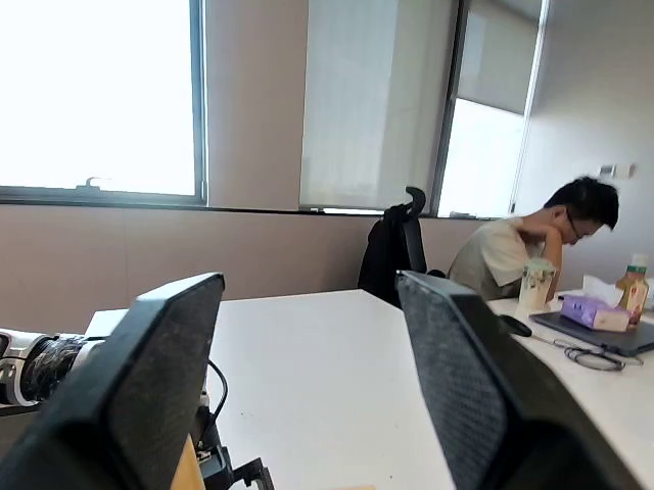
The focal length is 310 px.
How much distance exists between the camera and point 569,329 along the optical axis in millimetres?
719

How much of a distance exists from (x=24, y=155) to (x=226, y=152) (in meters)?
0.71

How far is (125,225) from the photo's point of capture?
121.2cm

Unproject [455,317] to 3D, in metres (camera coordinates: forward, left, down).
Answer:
(0.068, -0.029, 0.012)

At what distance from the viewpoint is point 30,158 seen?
112.0 centimetres

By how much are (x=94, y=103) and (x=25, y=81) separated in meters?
0.22

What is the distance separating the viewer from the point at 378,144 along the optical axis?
1.76 m

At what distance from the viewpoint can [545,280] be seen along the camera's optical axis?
0.89 m

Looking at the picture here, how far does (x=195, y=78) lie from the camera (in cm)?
126.2

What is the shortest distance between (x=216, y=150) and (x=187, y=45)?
42.6cm

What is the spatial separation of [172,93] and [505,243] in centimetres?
140.7

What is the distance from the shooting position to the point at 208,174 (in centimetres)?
132.2

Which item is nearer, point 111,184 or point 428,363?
point 428,363

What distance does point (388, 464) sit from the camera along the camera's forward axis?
342mm

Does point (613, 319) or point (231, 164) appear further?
point (231, 164)

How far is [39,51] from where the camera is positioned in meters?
1.07

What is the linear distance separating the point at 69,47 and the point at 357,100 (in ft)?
4.04

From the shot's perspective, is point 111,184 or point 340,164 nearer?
point 111,184

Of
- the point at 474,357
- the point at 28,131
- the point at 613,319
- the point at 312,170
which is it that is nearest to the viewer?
the point at 474,357

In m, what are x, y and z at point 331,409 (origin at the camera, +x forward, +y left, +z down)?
(0.425, -0.014, 0.201)

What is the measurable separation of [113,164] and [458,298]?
150.6 centimetres

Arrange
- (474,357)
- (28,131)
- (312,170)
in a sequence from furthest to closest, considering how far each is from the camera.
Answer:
1. (312,170)
2. (28,131)
3. (474,357)

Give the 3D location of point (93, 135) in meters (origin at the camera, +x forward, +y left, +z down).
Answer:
(1.194, 0.877, -0.493)
